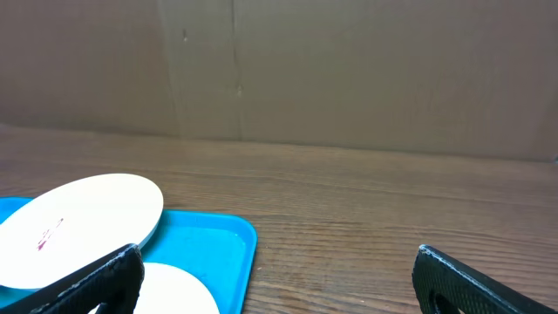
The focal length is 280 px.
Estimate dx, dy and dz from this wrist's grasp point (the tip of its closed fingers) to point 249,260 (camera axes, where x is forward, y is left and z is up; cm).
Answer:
(21.7, 2.9, -8.0)

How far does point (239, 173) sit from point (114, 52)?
1.254 ft

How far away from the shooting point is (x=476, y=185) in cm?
47.9

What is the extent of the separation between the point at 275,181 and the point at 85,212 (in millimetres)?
282

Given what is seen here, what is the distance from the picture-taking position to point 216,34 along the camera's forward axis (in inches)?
21.52

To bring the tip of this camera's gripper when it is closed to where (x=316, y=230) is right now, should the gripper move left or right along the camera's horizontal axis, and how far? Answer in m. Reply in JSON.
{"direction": "right", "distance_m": 0.054}

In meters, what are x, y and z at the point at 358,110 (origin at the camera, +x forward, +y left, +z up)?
(0.573, -0.167, 0.092)

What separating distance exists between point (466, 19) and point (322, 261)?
0.46 metres

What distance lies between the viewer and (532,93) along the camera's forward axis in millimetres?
504

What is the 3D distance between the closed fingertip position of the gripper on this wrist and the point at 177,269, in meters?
0.23

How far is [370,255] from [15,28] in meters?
0.83

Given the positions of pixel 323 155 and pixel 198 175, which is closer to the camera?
pixel 198 175

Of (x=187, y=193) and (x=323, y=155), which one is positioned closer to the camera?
(x=187, y=193)

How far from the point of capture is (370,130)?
1.927 feet

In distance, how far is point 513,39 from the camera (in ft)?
1.55

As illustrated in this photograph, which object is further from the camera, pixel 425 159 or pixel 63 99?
pixel 63 99

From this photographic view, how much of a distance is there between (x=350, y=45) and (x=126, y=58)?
0.46 meters

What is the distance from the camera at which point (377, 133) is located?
58.8 cm

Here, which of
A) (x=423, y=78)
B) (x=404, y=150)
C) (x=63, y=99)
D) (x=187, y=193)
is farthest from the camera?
(x=63, y=99)

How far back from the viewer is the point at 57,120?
709 mm

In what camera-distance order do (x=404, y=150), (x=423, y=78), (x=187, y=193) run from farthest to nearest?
(x=404, y=150) → (x=423, y=78) → (x=187, y=193)

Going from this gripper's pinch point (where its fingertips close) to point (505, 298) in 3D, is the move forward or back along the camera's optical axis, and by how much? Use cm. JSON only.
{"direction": "back", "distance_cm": 3.5}

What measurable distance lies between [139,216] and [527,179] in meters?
0.64

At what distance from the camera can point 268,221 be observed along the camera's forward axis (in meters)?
0.40

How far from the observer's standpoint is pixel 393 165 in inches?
21.44

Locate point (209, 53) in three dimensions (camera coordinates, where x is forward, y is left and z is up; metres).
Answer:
(0.566, 0.134, 0.205)

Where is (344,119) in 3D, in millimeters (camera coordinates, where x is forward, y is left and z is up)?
(587, -142, 74)
